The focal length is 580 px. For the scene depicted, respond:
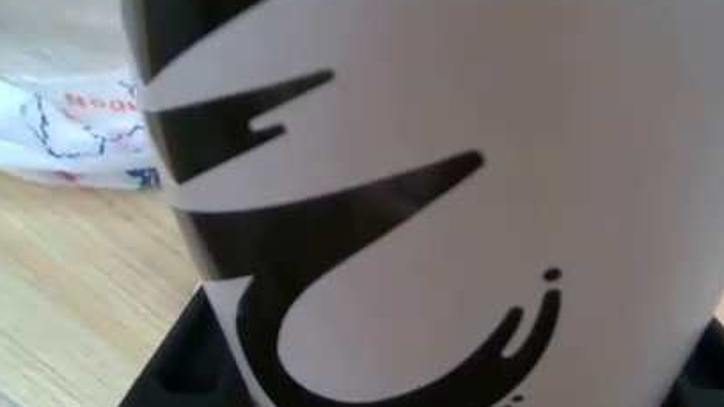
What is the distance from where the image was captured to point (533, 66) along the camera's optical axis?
0.153 ft

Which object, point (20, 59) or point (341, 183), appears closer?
point (341, 183)

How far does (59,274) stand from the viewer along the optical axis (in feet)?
1.006

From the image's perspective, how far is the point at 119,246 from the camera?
340mm

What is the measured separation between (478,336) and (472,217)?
1.4 cm

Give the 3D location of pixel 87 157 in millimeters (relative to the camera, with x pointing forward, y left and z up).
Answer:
(355, 162, 27)

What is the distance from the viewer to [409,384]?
6.4 cm

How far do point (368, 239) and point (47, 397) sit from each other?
0.253 meters

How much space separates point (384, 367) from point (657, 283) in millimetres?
30

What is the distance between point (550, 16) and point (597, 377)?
1.60 inches

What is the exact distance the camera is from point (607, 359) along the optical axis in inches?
2.45

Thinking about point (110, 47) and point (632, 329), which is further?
point (110, 47)

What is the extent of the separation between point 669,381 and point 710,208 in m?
0.030

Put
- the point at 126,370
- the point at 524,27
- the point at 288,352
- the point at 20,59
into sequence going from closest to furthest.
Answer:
the point at 524,27 < the point at 288,352 < the point at 126,370 < the point at 20,59

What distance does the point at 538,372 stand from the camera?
6.2 centimetres

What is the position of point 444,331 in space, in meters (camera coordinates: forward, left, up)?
(0.060, -0.009, -0.013)

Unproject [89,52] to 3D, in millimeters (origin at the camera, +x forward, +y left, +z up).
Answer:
(529, 238, 131)

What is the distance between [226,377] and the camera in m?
0.084

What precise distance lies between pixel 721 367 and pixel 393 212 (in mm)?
61

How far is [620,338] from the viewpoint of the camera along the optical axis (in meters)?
0.061

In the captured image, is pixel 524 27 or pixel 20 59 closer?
pixel 524 27

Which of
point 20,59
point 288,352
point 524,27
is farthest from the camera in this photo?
point 20,59

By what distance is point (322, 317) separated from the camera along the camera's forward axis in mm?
62
